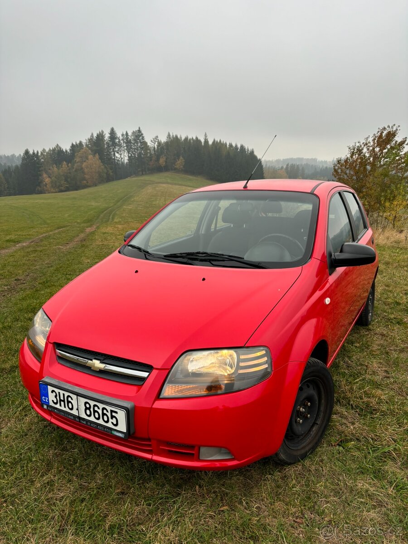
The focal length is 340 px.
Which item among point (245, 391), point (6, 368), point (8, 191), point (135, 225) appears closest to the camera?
point (245, 391)

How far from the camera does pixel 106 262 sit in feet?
8.74

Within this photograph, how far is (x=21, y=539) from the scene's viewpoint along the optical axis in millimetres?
1573

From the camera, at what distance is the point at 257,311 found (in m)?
1.76

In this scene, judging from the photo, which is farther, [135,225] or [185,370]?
[135,225]

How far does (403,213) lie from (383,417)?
14.3m

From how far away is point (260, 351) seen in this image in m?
1.61

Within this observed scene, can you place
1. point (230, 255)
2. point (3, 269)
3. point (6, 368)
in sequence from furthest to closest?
point (3, 269) > point (6, 368) > point (230, 255)

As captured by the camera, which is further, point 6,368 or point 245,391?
point 6,368

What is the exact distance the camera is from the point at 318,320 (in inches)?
79.0

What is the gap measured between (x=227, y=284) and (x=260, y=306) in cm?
32

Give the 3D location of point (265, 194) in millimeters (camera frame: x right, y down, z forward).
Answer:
(526, -662, 2877)

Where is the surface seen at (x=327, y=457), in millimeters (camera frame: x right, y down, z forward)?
(750, 1123, 2031)

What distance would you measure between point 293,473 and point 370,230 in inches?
119

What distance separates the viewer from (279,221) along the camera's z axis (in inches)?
103

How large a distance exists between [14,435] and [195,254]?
174 centimetres

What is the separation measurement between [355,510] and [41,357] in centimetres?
185

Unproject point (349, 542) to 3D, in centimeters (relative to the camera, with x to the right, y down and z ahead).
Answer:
(67, 125, 155)

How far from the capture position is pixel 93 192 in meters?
48.0

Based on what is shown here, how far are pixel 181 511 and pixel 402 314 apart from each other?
377cm

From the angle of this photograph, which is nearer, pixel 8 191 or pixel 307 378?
pixel 307 378

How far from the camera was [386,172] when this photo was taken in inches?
562

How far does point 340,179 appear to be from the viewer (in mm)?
16781
